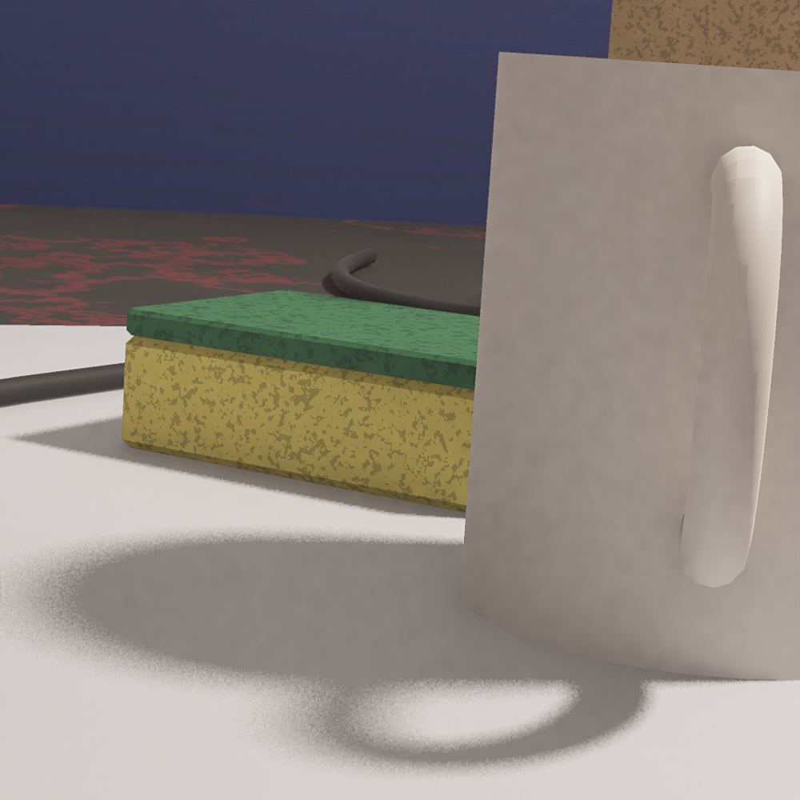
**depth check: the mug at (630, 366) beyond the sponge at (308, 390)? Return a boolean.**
false

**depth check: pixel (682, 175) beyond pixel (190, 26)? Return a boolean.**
false

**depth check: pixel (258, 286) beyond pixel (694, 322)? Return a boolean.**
true

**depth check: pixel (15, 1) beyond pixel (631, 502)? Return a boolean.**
true

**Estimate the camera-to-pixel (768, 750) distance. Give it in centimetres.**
Close to 29 cm.

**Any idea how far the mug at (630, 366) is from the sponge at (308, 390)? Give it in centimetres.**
Close to 13 cm.

